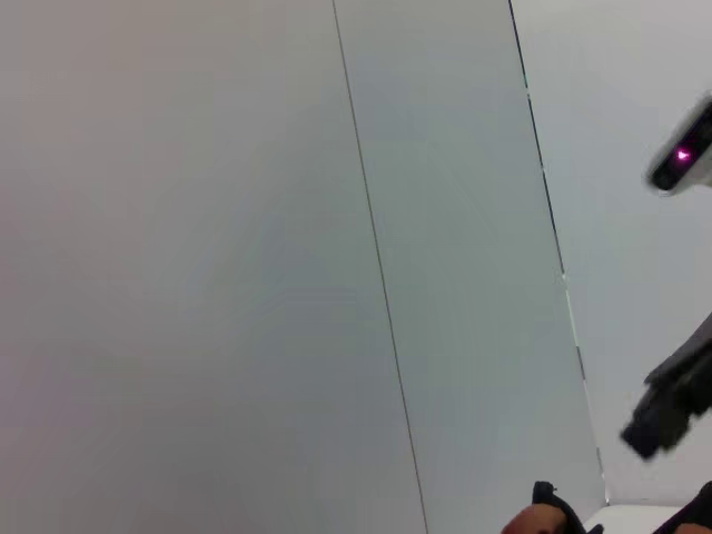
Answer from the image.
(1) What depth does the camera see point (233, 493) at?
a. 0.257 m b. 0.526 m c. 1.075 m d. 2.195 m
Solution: b. 0.526 m
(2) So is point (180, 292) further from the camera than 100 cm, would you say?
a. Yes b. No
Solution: b. No
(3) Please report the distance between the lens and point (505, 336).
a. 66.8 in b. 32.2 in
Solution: b. 32.2 in
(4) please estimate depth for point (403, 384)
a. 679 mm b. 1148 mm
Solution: a. 679 mm
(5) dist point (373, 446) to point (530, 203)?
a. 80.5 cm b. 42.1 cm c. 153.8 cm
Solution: b. 42.1 cm
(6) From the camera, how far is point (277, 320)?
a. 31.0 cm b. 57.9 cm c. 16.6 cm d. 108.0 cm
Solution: b. 57.9 cm
